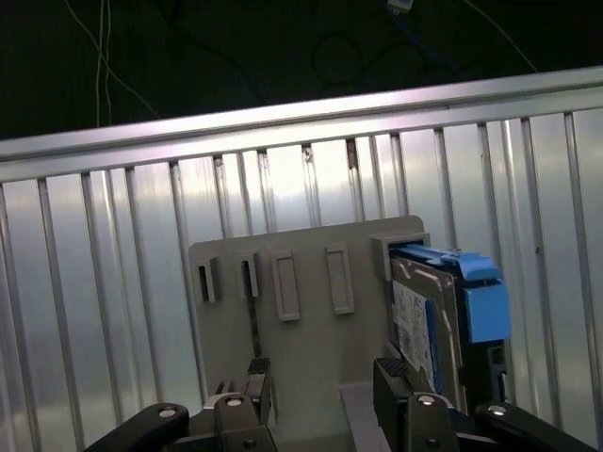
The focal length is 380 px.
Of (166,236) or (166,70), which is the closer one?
(166,236)

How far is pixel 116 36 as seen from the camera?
3.625ft

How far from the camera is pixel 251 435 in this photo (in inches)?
3.59

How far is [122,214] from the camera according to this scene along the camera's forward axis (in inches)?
13.12

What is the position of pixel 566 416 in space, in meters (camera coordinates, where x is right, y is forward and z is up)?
(0.246, 0.340, -0.172)

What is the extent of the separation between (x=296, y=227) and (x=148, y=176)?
0.458 feet

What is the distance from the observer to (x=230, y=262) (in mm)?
327

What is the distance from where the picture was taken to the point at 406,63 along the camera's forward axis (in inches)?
44.16

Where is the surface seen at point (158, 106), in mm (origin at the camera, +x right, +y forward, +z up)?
(-418, 1107, 367)

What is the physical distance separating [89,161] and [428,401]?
0.335m

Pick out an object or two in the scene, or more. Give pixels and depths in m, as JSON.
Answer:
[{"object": "disk", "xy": [429, 321], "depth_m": 0.219}, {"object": "grey holder", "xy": [306, 353], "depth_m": 0.329}]

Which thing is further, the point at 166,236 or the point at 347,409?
the point at 166,236

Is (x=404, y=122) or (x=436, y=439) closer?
(x=436, y=439)

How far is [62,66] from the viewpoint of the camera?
110.4 cm

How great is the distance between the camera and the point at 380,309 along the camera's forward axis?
0.327 metres

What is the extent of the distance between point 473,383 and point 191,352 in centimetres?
24.2

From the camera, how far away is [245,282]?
0.303 meters

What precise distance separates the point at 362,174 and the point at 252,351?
7.24 inches
